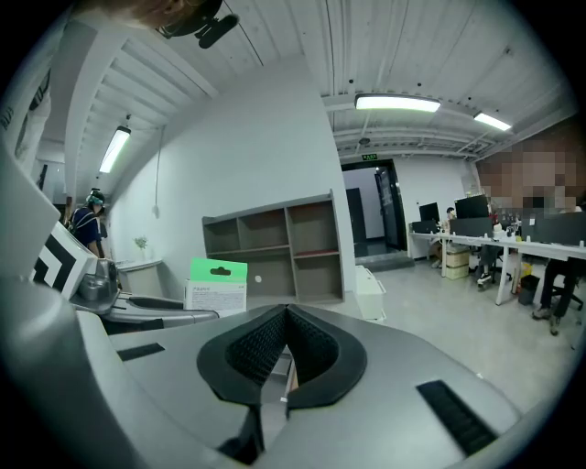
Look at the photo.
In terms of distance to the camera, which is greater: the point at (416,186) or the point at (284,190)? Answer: In terms of distance to the camera, between the point at (416,186) and the point at (284,190) the larger belongs to the point at (416,186).
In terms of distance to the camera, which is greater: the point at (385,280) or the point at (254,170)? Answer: In terms of distance to the camera, between the point at (385,280) and the point at (254,170) the larger belongs to the point at (385,280).
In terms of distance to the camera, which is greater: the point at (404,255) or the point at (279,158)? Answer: In terms of distance to the camera, between the point at (404,255) and the point at (279,158) the larger belongs to the point at (404,255).
